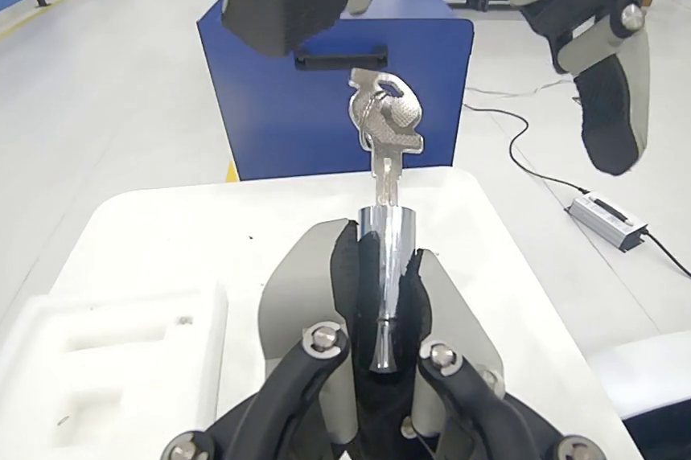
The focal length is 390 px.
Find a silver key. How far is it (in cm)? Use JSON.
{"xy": [384, 108], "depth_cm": 13.7}
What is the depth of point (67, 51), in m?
2.783
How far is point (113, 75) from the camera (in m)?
2.428
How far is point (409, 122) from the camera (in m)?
0.140
